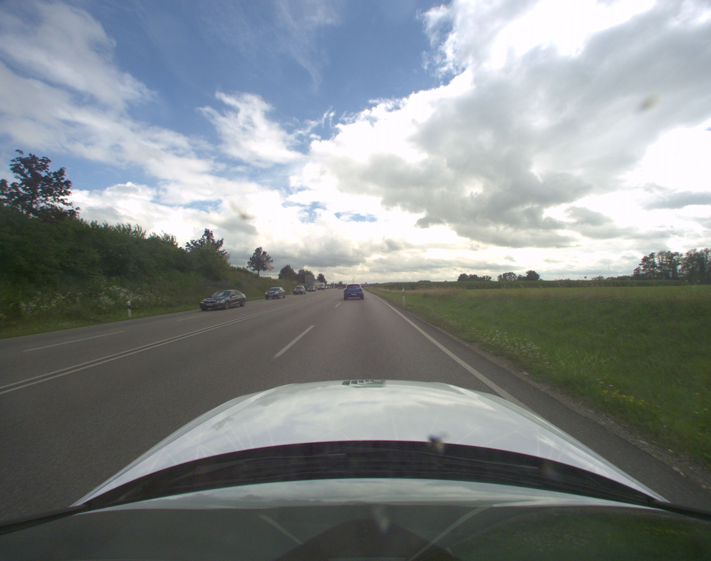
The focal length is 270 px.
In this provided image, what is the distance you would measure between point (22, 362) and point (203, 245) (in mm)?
30848

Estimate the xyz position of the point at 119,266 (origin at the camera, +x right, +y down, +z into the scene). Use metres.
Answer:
(-19.44, -0.99, 21.46)

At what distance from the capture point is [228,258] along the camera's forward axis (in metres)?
36.3

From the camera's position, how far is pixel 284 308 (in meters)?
18.2

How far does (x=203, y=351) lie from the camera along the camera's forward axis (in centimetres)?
633

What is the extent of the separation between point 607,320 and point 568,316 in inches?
38.4

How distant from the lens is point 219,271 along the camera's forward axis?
115ft

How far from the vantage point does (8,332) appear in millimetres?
11854

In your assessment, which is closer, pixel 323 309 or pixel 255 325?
pixel 255 325

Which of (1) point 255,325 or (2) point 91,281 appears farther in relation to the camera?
(2) point 91,281

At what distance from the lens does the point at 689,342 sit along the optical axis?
451 centimetres

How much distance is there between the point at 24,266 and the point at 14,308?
3340mm

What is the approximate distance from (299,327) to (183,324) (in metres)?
6.28

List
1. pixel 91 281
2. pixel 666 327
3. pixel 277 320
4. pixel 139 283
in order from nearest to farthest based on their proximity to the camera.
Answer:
1. pixel 666 327
2. pixel 277 320
3. pixel 91 281
4. pixel 139 283

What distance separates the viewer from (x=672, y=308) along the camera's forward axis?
541 cm

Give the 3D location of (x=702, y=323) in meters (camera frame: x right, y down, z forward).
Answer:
(6.07, 0.79, 4.72)

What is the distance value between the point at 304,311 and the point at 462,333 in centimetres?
975

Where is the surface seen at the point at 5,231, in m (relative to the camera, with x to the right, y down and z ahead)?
(-18.74, -2.50, 14.03)

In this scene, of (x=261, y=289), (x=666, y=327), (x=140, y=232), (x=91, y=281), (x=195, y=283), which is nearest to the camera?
(x=666, y=327)

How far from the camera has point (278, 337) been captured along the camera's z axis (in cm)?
766

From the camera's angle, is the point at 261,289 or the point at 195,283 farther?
the point at 261,289

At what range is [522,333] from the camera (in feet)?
23.1

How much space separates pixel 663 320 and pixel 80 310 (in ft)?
79.2
